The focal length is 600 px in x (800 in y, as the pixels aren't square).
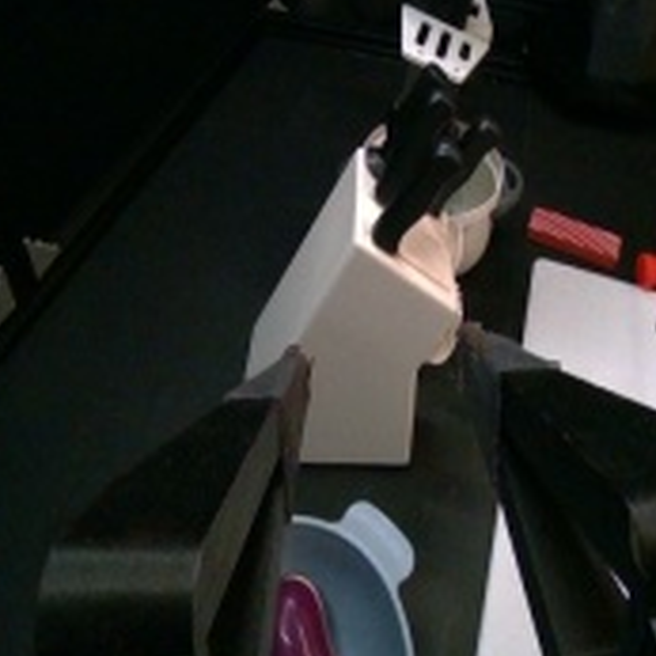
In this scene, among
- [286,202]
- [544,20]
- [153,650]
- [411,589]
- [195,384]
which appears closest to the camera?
[153,650]

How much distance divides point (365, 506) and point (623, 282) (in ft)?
0.966

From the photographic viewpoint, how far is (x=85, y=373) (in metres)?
0.454

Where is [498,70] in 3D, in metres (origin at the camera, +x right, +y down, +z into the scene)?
(0.202, -0.229, 0.677)

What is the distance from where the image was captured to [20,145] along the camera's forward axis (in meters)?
0.474

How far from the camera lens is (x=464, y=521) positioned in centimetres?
37.5

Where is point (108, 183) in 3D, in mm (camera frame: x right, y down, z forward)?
(-203, -101, 559)

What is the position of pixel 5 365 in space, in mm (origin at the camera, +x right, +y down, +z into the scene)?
(-239, 20, 461)

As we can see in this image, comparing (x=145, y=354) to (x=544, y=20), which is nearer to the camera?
(x=145, y=354)

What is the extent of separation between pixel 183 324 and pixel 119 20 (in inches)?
9.31

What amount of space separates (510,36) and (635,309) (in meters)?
0.369

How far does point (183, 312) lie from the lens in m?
0.484

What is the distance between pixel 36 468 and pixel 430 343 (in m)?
0.269

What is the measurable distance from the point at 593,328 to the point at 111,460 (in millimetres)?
360

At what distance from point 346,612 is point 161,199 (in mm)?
358

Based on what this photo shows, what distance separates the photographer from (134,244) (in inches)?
20.90

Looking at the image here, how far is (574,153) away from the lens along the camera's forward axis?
582mm

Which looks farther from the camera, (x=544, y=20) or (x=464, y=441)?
(x=544, y=20)

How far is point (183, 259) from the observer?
1.703ft

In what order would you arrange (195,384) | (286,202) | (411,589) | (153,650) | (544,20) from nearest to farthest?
(153,650) → (411,589) → (195,384) → (286,202) → (544,20)

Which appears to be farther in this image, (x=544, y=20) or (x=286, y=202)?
(x=544, y=20)

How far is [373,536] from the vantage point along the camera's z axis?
0.312 m

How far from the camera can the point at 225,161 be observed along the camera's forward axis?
0.597 metres
